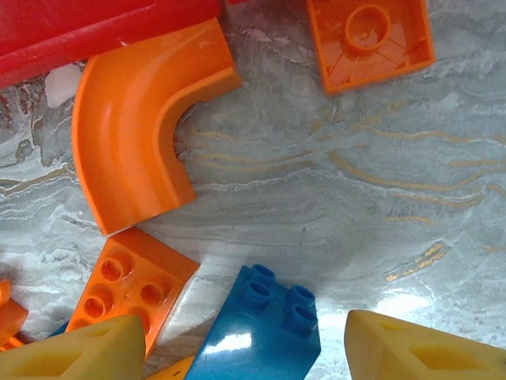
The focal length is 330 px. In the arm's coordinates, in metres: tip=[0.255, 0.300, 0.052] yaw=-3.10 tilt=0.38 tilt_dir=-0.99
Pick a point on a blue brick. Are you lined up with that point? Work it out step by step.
Blue brick: pixel (257, 340)
Going straight down, the gripper lands at: (248, 320)
Error right in the picture: about 0.003 m
Error up in the picture: about -0.006 m
Picture right, in the arm's axes = (cos(yaw), sin(yaw)) = (cos(-3.10), sin(-3.10)) = (-0.999, -0.042)
Picture up, in the arm's axes = (-sin(yaw), cos(yaw)) = (0.042, -0.999)
Move = error right * picture right + error up * picture up = 0.003 * (-0.999, -0.042) + (-0.006) * (0.042, -0.999) = (-0.003, 0.006) m
Goal = tip + move = (0.255, 0.300) + (-0.003, 0.006) = (0.252, 0.306) m
Distance to move = sqrt((-0.003)^2 + 0.006^2) = 0.007 m
Lined up (within 0.02 m)? 0.007 < 0.02, so yes
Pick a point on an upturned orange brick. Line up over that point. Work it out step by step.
Upturned orange brick: pixel (368, 38)
Going straight down, the gripper lands at: (248, 320)
Error right in the picture: about 0.036 m
Error up in the picture: about 0.086 m
Picture right, in the arm's axes = (cos(yaw), sin(yaw)) = (cos(-3.10), sin(-3.10)) = (-0.999, -0.042)
Picture up, in the arm's axes = (-sin(yaw), cos(yaw)) = (0.042, -0.999)
Move = error right * picture right + error up * picture up = 0.036 * (-0.999, -0.042) + 0.086 * (0.042, -0.999) = (-0.032, -0.087) m
Goal = tip + move = (0.255, 0.300) + (-0.032, -0.087) = (0.223, 0.213) m
Distance to move = sqrt((-0.032)^2 + (-0.087)^2) = 0.093 m
Lined up before moving (within 0.02 m)? 0.093 >= 0.02, so no
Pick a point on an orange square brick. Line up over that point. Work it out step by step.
Orange square brick: pixel (129, 289)
Going straight down, the gripper lands at: (248, 320)
Error right in the picture: about -0.045 m
Error up in the picture: about 0.004 m
Picture right, in the arm's axes = (cos(yaw), sin(yaw)) = (cos(-3.10), sin(-3.10)) = (-0.999, -0.042)
Picture up, in the arm's axes = (-sin(yaw), cos(yaw)) = (0.042, -0.999)
Move = error right * picture right + error up * picture up = -0.045 * (-0.999, -0.042) + 0.004 * (0.042, -0.999) = (0.045, -0.002) m
Goal = tip + move = (0.255, 0.300) + (0.045, -0.002) = (0.300, 0.298) m
Distance to move = sqrt(0.045^2 + (-0.002)^2) = 0.045 m
Lined up before moving (within 0.02 m)? 0.045 >= 0.02, so no
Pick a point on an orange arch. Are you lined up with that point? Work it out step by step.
Orange arch: pixel (134, 127)
Going straight down, the gripper lands at: (248, 320)
Error right in the picture: about -0.040 m
Error up in the picture: about 0.060 m
Picture right, in the arm's axes = (cos(yaw), sin(yaw)) = (cos(-3.10), sin(-3.10)) = (-0.999, -0.042)
Picture up, in the arm's axes = (-sin(yaw), cos(yaw)) = (0.042, -0.999)
Move = error right * picture right + error up * picture up = -0.040 * (-0.999, -0.042) + 0.060 * (0.042, -0.999) = (0.042, -0.058) m
Goal = tip + move = (0.255, 0.300) + (0.042, -0.058) = (0.297, 0.242) m
Distance to move = sqrt(0.042^2 + (-0.058)^2) = 0.072 m
Lined up (within 0.02 m)? 0.072 >= 0.02, so no
